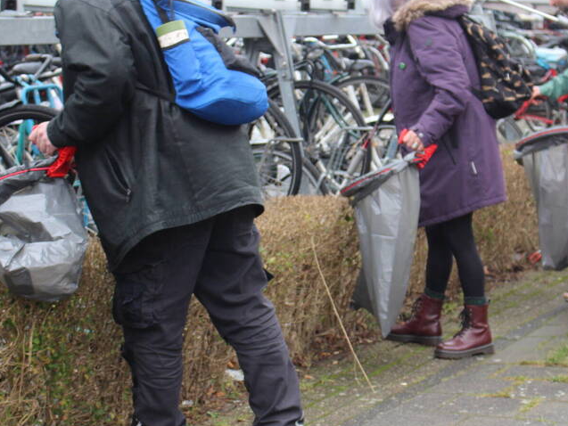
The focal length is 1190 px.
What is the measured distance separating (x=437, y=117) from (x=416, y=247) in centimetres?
116

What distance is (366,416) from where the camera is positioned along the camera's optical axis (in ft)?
15.2

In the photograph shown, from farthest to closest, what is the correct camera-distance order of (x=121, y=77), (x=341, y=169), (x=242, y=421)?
(x=341, y=169) > (x=242, y=421) > (x=121, y=77)

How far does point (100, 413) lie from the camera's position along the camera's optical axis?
425cm

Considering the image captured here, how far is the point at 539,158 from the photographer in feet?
20.6

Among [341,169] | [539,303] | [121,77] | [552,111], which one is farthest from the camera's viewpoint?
[552,111]

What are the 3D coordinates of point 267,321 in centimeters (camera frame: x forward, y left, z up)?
(404, 6, -37)

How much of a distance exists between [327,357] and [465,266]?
773 mm

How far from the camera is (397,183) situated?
515 cm

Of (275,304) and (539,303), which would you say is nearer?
(275,304)

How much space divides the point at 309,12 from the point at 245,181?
438 centimetres

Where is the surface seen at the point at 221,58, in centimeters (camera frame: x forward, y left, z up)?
(385, 20, 50)

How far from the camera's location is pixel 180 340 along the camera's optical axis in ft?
13.0

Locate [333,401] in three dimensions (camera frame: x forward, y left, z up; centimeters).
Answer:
(490, -20, -78)

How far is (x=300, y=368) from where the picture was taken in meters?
5.37

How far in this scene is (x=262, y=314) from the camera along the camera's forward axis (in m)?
4.04

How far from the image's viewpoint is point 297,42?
9.66m

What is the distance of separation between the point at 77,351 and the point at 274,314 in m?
0.68

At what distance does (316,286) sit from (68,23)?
6.79ft

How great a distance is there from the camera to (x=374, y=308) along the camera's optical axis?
5237 mm

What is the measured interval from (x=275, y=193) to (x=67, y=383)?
3.66 metres

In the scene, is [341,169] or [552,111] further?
[552,111]

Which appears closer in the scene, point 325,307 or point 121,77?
point 121,77
